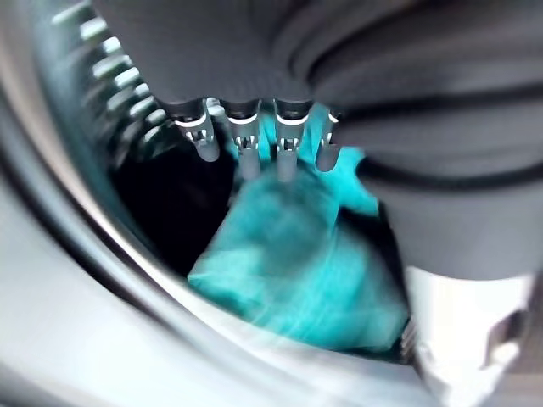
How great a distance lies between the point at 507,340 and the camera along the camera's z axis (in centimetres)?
10.4

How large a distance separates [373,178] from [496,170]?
0.030m

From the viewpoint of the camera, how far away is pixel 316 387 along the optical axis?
0.532ft

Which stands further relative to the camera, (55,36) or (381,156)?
(55,36)

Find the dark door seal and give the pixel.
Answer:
[73,254]

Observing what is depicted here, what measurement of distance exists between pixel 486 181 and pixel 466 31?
3.6 cm

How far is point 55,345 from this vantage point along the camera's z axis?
0.439ft

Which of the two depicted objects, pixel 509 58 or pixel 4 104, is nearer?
pixel 509 58

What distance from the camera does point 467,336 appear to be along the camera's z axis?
11.2 centimetres

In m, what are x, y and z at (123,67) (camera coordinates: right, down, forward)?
(-0.077, -0.076, 0.134)

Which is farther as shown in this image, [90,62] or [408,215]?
[90,62]

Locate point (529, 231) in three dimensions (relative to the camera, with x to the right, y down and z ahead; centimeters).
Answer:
(6.5, 0.3, 6.9)

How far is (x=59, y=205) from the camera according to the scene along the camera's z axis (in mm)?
119

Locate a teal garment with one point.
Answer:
(297, 270)

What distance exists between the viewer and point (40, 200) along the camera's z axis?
0.383ft

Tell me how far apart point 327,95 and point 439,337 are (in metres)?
0.113

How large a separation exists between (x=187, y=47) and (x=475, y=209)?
0.083 m

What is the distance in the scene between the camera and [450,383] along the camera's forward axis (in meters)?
0.127

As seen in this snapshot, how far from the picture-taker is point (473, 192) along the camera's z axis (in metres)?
0.067
